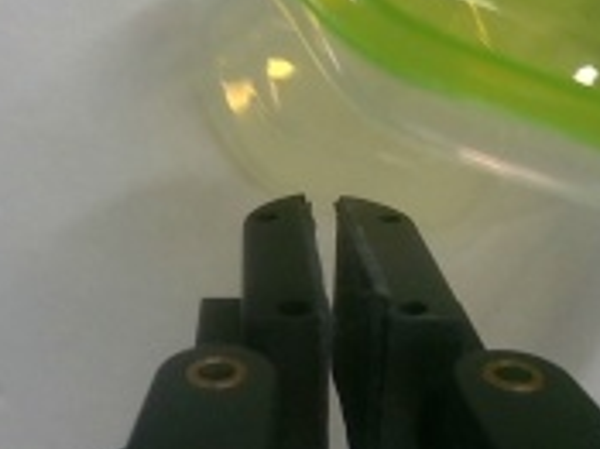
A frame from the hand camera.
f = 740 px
farther from camera (the point at <125, 358> vs the point at <488, 327>): the point at <488, 327>
camera-to-point at <536, 258> distance: 15.4 cm
the point at <118, 269> depth value: 12.2 cm
nearer the camera, the point at <18, 293> or the point at <258, 169>: the point at <18, 293>
measured distance the point at <125, 358> to the point at <18, 293>: 2.0 cm
camera range to the point at <125, 203>: 12.7 cm
